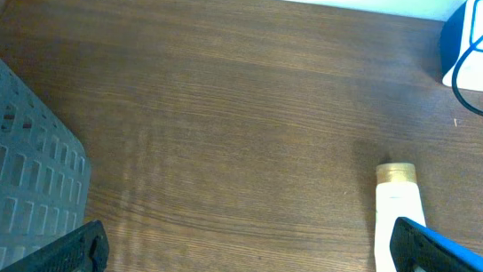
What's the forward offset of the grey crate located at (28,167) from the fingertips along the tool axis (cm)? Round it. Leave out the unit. 15
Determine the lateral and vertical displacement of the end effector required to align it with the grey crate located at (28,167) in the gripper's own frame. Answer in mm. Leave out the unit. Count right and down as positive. (-206, 73)
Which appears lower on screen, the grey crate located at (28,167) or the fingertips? the fingertips
